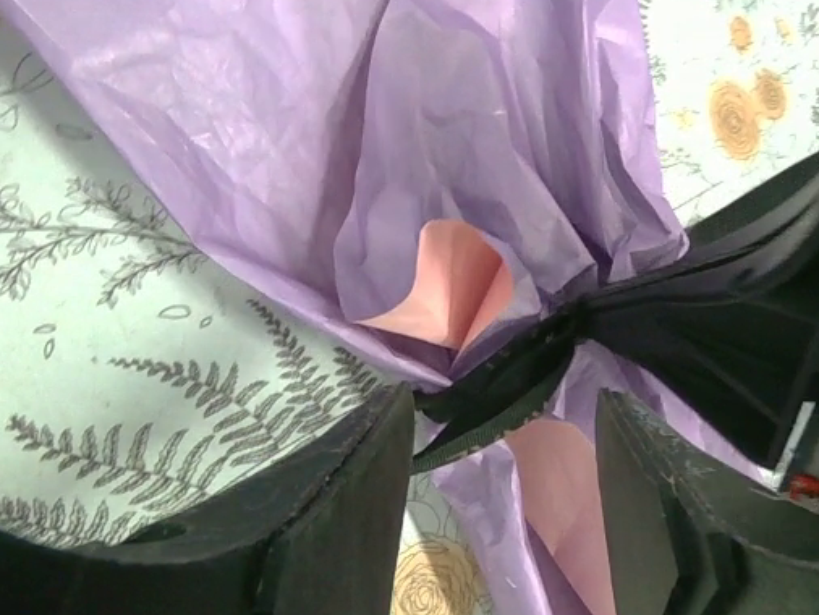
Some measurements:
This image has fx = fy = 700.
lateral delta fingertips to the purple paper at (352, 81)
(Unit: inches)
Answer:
Left by 2.1 inches.
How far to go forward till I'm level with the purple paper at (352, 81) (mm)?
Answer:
137 millimeters.
